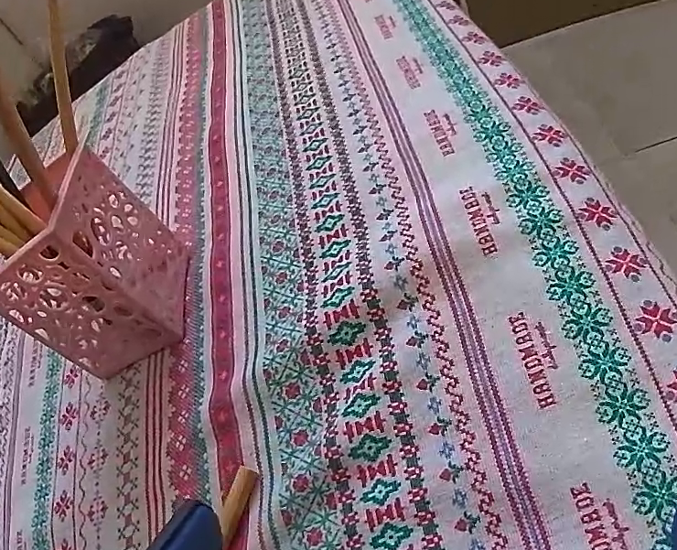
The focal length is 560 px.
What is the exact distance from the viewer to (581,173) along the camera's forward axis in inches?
9.33

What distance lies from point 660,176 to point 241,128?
47.6cm

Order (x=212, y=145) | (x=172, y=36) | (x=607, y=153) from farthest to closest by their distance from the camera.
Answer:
(x=607, y=153), (x=172, y=36), (x=212, y=145)

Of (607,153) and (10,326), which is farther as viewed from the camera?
(607,153)

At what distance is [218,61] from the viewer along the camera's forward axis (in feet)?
1.557

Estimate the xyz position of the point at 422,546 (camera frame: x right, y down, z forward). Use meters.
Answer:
(0.027, 0.094, 0.177)

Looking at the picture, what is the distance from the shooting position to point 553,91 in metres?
0.725

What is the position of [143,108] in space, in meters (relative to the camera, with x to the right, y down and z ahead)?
(-0.187, -0.157, 0.493)

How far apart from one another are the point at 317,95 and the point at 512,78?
132mm

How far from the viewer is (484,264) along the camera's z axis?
22.8 centimetres

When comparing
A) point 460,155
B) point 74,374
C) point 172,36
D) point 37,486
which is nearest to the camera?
point 460,155

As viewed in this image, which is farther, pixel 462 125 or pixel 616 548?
pixel 462 125

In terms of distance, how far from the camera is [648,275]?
19.5 cm

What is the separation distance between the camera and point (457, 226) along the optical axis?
24.3 centimetres

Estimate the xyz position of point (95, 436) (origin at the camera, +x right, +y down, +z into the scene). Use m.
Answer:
(-0.142, 0.086, 0.293)

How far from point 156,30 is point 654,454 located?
118.3cm

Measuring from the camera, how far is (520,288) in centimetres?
21.5

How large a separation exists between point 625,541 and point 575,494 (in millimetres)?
23

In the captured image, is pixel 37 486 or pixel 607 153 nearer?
pixel 37 486

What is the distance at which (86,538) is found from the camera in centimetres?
25.7

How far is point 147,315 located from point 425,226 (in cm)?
14.6

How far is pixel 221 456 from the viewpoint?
241 millimetres

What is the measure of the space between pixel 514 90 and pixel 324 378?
18.5 centimetres
